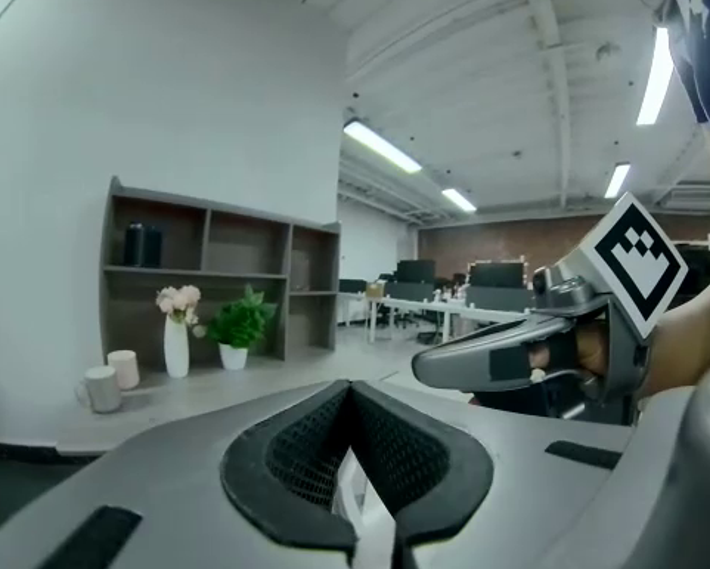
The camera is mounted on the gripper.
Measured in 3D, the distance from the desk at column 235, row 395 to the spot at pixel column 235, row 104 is 1099 millimeters.
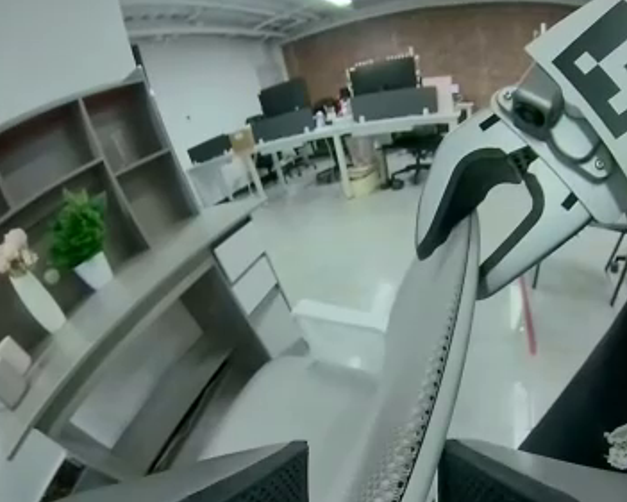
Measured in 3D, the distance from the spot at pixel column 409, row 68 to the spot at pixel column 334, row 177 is 1849 millimeters.
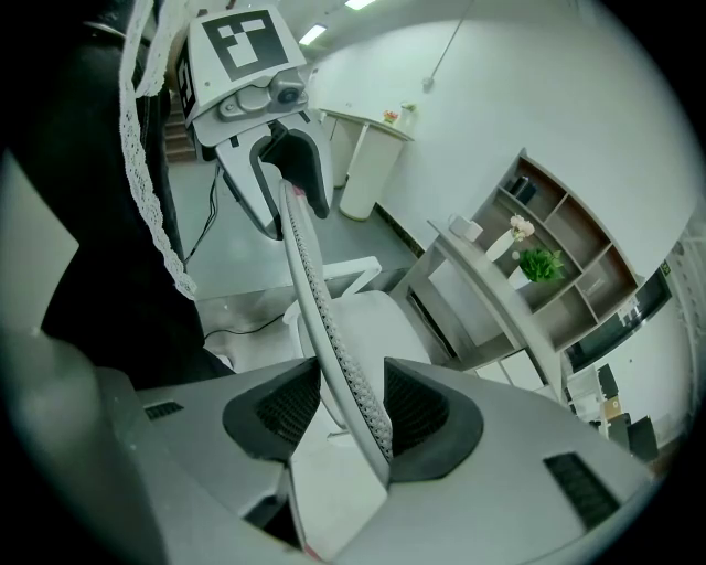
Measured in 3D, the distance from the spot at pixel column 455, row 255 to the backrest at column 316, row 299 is 760 millimeters.
